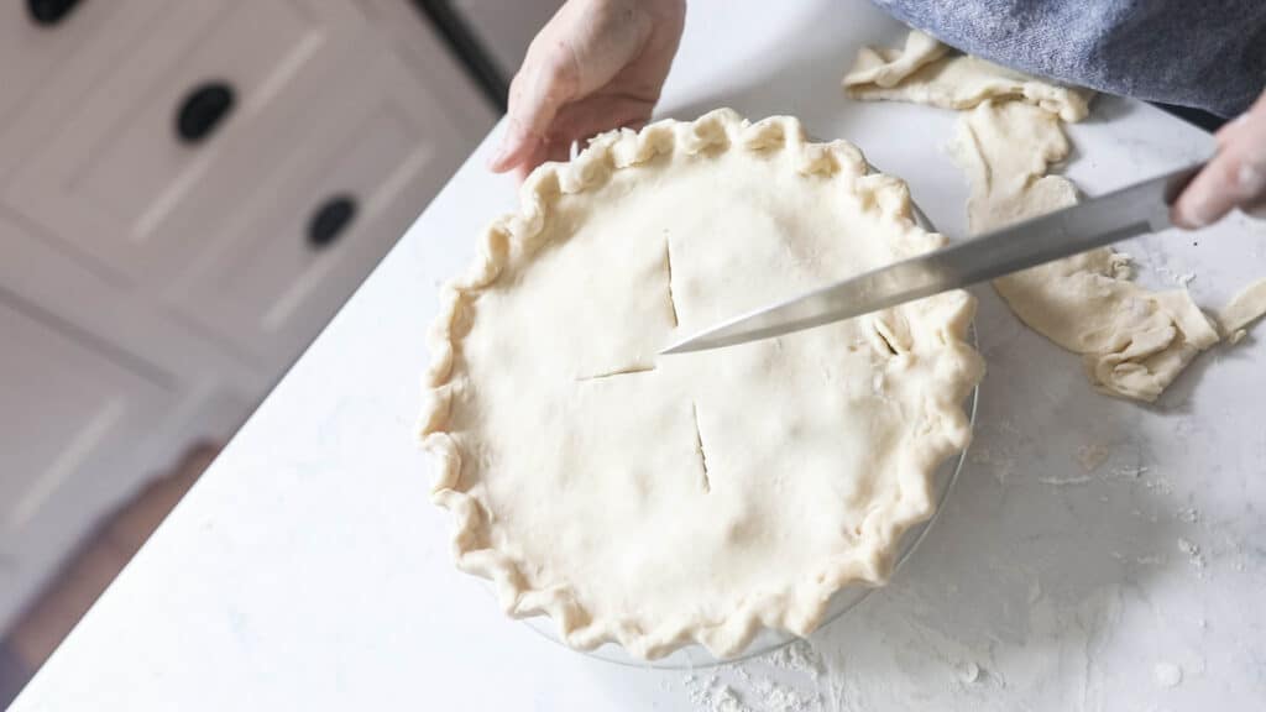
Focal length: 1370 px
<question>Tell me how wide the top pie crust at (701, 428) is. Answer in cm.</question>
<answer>around 25.8 cm</answer>
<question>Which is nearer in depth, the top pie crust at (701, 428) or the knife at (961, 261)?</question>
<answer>the knife</answer>
